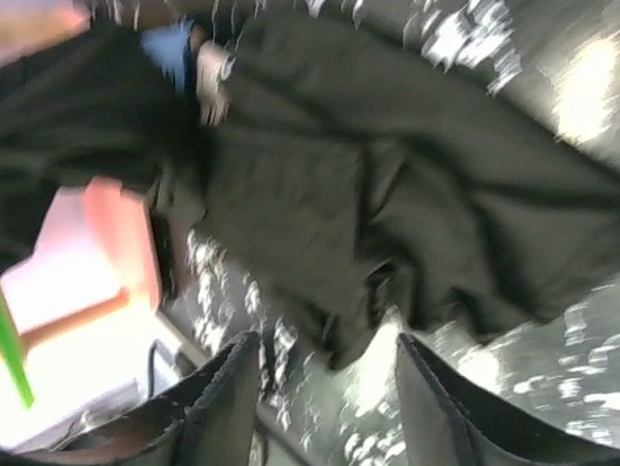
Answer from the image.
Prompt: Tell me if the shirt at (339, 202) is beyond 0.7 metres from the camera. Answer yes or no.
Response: No

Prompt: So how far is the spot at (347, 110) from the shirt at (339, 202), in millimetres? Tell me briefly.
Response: The distance of the spot at (347, 110) from the shirt at (339, 202) is about 58 millimetres.

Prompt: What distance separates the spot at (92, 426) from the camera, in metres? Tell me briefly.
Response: The spot at (92, 426) appears at a camera distance of 0.886 metres.

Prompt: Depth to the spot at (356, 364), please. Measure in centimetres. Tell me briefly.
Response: The camera sees the spot at (356, 364) at a depth of 42.3 centimetres.

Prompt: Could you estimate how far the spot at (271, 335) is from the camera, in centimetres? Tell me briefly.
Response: In camera coordinates, the spot at (271, 335) has a depth of 51.5 centimetres.

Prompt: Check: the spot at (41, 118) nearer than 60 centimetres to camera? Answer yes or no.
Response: Yes

